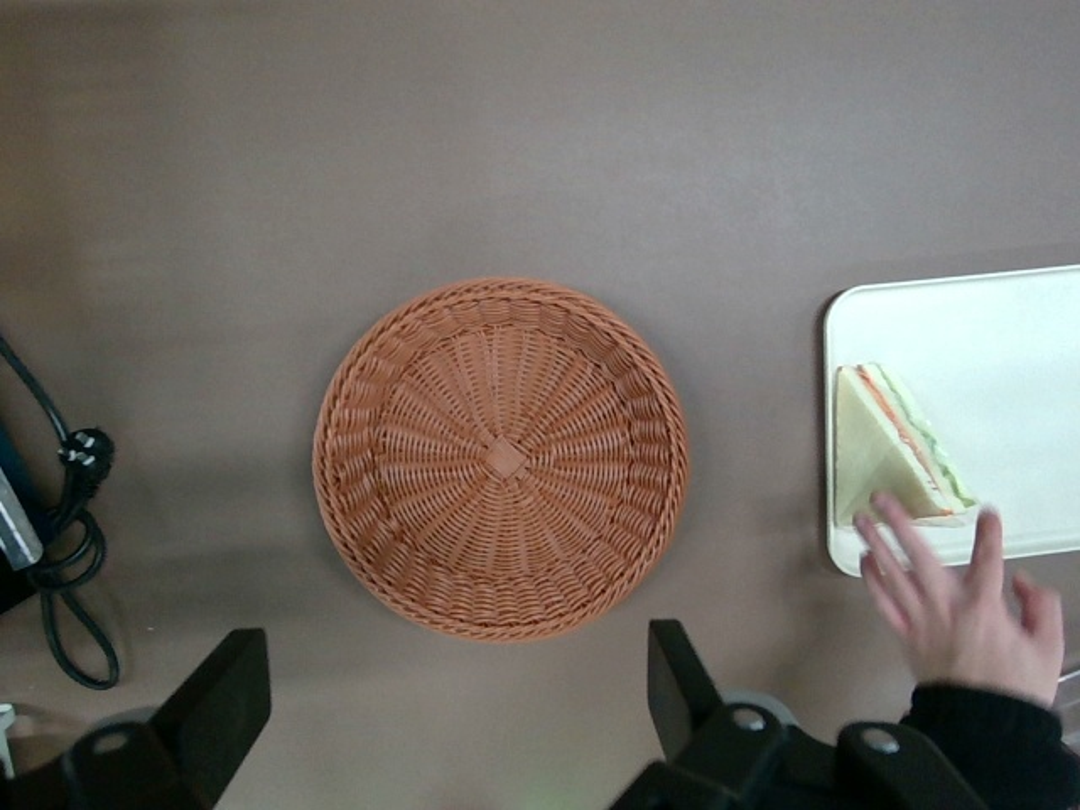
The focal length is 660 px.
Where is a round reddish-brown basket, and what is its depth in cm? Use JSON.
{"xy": [500, 434], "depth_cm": 55.3}
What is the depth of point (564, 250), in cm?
54.3
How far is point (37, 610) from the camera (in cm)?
56.4
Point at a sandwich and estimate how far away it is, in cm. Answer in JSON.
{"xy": [890, 451], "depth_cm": 52.3}
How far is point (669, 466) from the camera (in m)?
0.531
